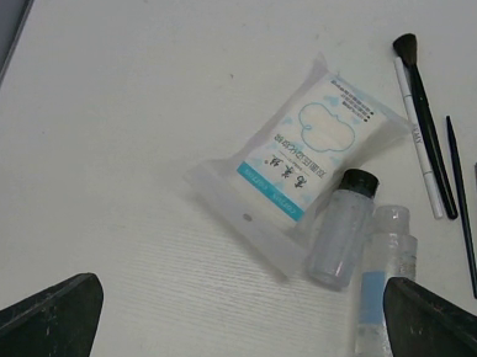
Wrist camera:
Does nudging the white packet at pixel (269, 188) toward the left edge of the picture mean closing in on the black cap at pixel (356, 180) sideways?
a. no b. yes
a

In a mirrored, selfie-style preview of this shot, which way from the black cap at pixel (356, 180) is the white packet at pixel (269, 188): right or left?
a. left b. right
b

